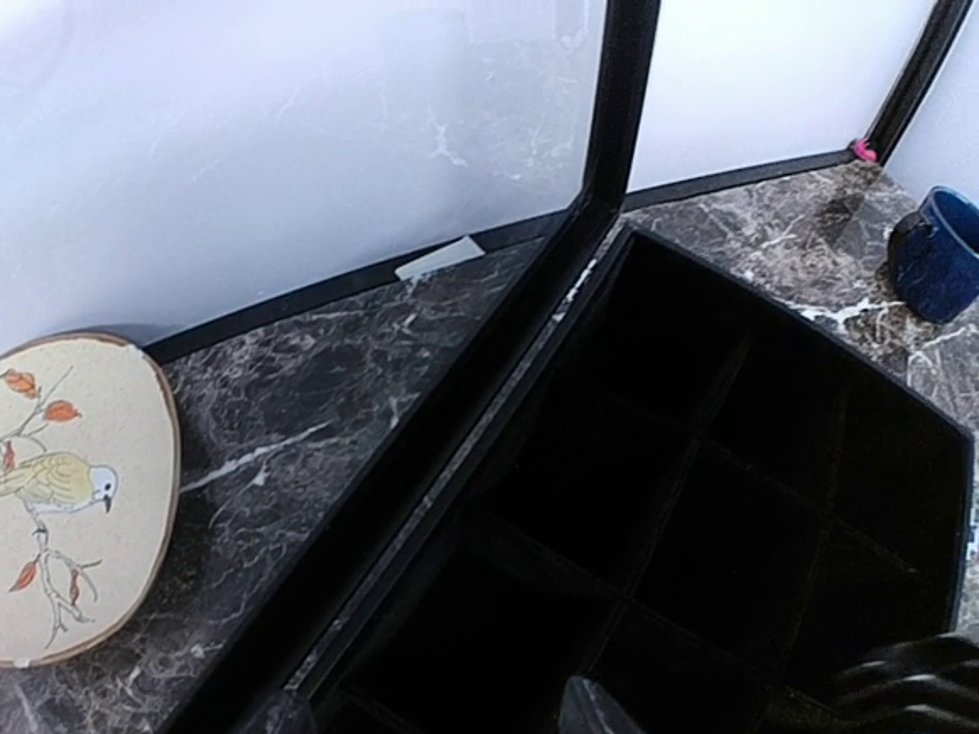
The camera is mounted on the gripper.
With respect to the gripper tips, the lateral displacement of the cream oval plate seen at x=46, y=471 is 0.218m to the left.
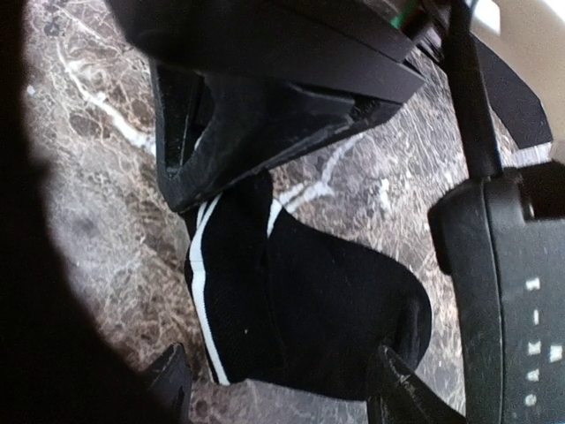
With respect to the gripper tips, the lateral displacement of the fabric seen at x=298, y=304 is 0.010m to the right.
